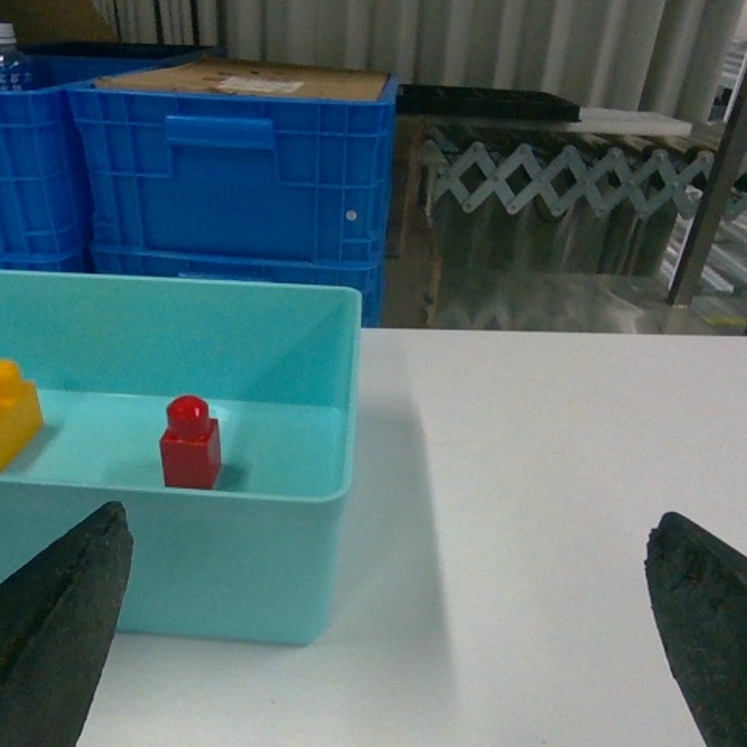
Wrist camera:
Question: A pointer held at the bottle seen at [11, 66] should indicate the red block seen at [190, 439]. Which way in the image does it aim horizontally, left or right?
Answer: Right.

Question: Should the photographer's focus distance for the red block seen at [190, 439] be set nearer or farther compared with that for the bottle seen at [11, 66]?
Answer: Nearer.

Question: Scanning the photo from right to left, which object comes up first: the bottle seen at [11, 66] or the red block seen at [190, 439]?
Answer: The red block.

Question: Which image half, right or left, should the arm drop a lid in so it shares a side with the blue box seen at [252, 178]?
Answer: Left.

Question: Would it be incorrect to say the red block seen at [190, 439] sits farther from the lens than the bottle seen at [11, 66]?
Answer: Yes.

